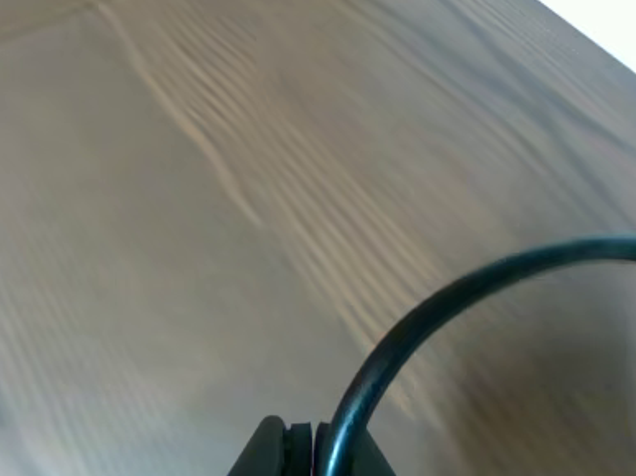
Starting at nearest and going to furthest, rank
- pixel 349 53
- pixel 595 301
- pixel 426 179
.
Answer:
pixel 595 301
pixel 426 179
pixel 349 53

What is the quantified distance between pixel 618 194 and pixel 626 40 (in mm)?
147

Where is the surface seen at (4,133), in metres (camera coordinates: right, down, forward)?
(-0.240, -0.079, 0.406)

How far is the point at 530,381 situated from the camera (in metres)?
0.325

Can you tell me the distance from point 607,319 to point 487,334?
0.270ft

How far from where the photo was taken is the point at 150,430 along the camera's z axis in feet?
0.992

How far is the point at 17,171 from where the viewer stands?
38.9 cm

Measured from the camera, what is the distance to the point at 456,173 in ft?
1.323

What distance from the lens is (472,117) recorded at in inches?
17.02

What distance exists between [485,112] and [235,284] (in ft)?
0.805

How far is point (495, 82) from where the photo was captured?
45.2 cm

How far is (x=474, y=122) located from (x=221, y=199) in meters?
0.209

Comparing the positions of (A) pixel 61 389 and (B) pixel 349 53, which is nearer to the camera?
(A) pixel 61 389

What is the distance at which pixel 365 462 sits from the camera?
7.4 centimetres

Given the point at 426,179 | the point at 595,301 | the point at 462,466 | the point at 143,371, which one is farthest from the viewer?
the point at 426,179

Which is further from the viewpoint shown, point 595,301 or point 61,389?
point 595,301

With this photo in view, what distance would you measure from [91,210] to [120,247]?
3.8 cm

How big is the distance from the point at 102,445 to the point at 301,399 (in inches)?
4.58

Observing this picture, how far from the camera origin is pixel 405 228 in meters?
0.377

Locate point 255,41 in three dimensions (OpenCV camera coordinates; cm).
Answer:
(-5.4, -16.9, 46.5)

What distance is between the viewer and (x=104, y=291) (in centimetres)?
34.5

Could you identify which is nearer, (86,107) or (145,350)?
(145,350)

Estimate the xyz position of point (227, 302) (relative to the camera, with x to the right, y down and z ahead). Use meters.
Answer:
(-0.059, 0.042, 0.344)
